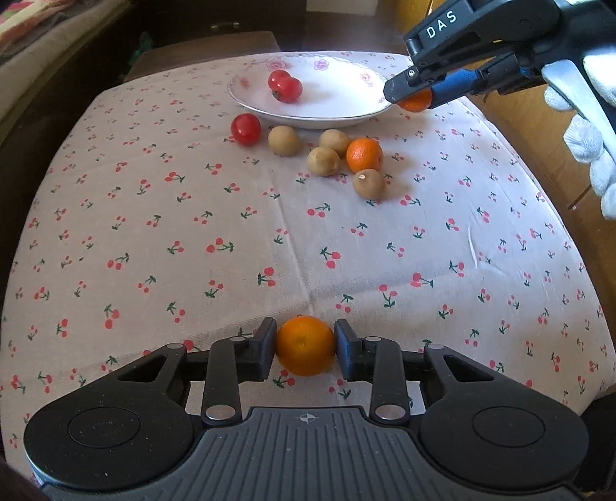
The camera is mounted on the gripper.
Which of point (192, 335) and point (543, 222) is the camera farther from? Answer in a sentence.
Of the pair point (192, 335) and point (543, 222), the one farther out is point (543, 222).
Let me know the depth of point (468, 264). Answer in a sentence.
The camera sees point (468, 264) at a depth of 20.7cm.
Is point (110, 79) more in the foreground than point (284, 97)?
no
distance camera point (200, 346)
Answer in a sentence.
From the lens, point (200, 346) is about 16.2cm away.
